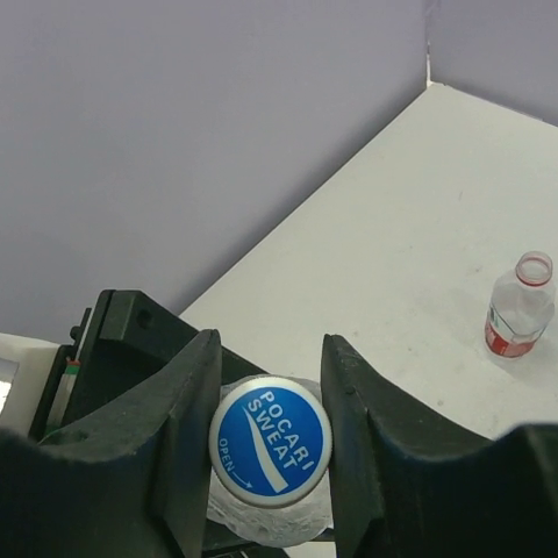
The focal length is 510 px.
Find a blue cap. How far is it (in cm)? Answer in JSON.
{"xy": [271, 429], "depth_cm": 11.9}
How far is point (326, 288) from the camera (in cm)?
71.7
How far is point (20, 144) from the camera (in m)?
0.490
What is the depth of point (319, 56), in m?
0.697
